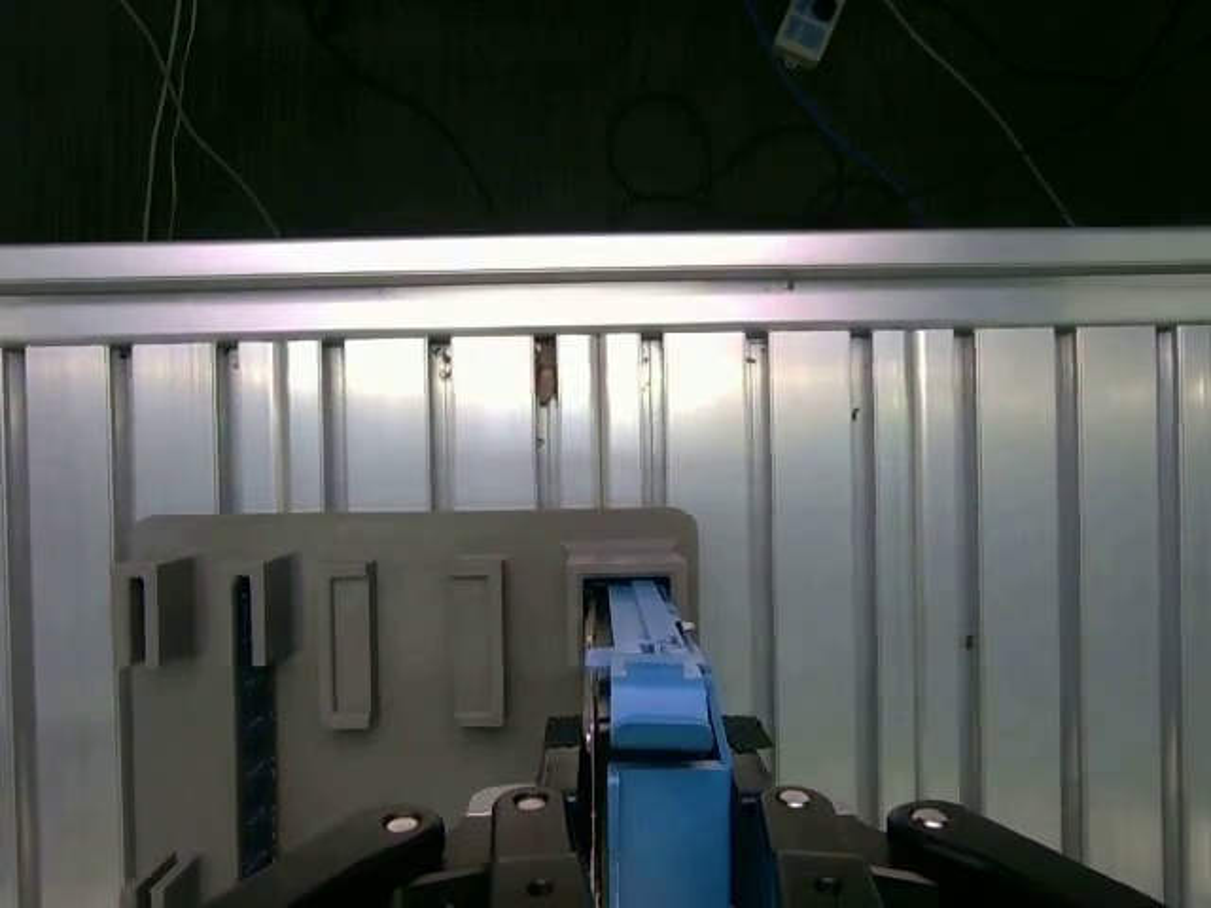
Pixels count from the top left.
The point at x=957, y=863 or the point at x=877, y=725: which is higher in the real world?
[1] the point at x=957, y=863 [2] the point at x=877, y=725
[1]
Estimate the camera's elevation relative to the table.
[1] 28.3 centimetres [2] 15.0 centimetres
[1]
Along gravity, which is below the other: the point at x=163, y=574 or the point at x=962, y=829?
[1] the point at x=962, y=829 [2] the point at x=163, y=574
[2]
